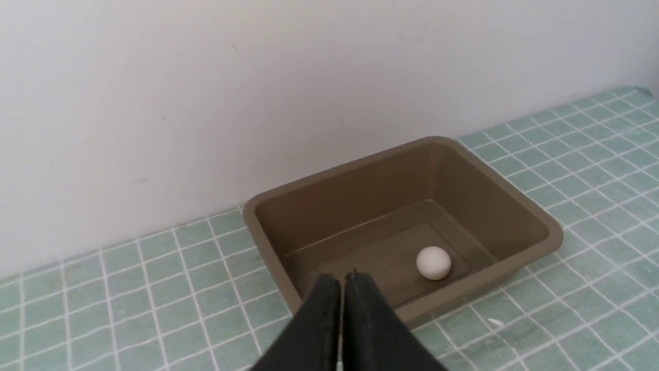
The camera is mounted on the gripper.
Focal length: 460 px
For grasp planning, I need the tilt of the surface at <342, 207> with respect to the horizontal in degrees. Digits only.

86

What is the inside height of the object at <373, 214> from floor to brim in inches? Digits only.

3.7

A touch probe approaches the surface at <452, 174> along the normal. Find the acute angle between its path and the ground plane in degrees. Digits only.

6

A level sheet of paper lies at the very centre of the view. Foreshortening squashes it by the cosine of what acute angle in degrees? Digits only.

51

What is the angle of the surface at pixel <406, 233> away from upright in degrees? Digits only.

89

